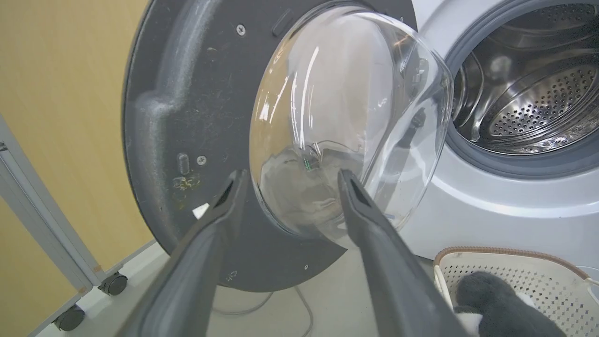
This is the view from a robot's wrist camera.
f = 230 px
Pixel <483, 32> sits 15 inches from the camera.
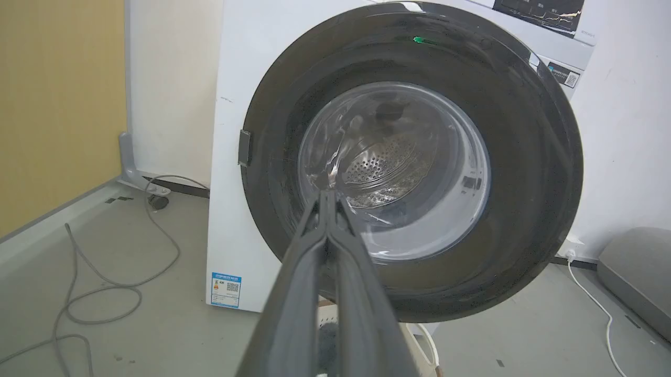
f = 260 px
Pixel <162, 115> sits 38 inches from the camera.
